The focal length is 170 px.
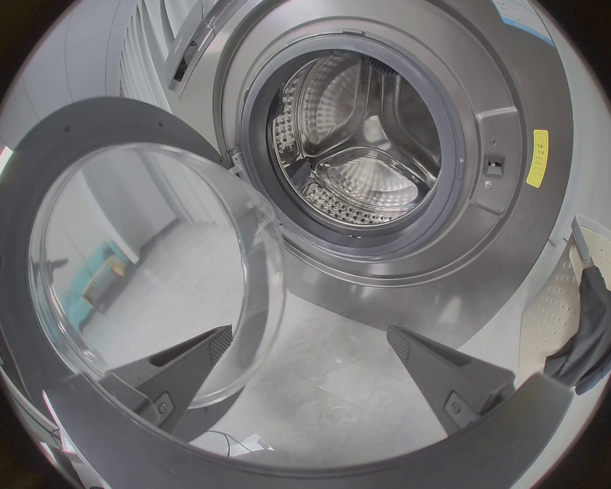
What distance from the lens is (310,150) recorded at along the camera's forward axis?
0.509m

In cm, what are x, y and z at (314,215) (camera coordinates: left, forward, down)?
(-1.9, 36.6, -6.4)

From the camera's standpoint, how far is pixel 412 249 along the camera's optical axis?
0.208 meters

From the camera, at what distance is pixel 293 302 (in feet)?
2.081

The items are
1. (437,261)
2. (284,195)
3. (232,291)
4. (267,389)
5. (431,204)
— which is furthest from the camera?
(232,291)

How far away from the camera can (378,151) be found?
392 millimetres

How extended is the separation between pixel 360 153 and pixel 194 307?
1.074 meters

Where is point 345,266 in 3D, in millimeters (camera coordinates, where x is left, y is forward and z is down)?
(-78, 320, 43)

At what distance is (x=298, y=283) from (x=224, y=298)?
0.508 m

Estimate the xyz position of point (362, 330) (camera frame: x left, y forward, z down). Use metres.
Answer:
(-0.174, 0.458, 0.263)

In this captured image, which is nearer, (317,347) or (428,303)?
(428,303)

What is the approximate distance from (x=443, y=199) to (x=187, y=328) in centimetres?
105.7

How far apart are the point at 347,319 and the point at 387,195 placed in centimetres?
40.1

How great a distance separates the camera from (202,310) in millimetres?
765

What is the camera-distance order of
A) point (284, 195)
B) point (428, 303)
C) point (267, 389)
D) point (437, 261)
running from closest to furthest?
point (437, 261)
point (428, 303)
point (284, 195)
point (267, 389)

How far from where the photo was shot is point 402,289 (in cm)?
26.8

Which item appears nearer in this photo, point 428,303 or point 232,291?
point 428,303

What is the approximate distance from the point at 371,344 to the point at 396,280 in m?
0.277

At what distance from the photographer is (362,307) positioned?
1.280 feet

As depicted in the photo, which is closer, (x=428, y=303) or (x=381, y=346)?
(x=428, y=303)

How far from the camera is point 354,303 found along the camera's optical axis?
0.401 meters

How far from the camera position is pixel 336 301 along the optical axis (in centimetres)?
45.1
